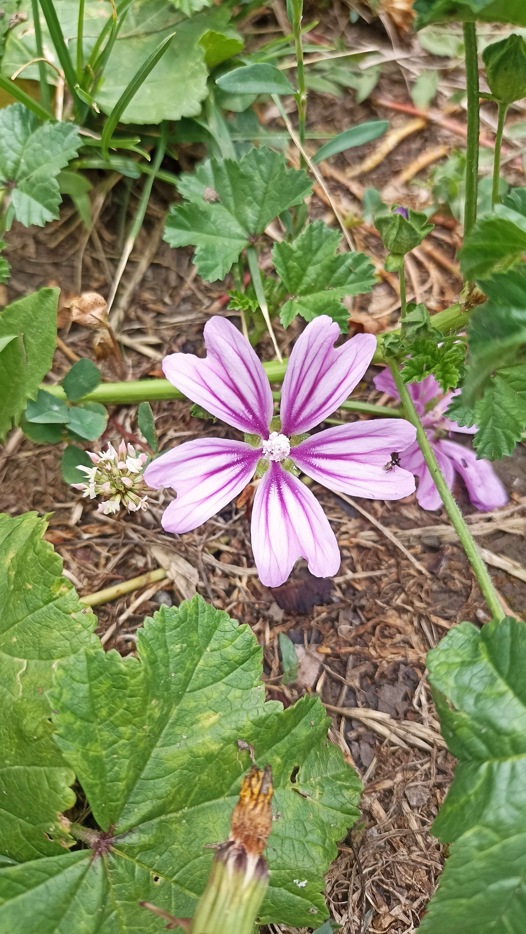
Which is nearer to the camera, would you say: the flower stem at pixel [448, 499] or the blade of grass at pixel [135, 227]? the flower stem
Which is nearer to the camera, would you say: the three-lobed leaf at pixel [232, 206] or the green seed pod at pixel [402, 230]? the green seed pod
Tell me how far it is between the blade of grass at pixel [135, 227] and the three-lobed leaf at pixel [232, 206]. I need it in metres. 0.028 m
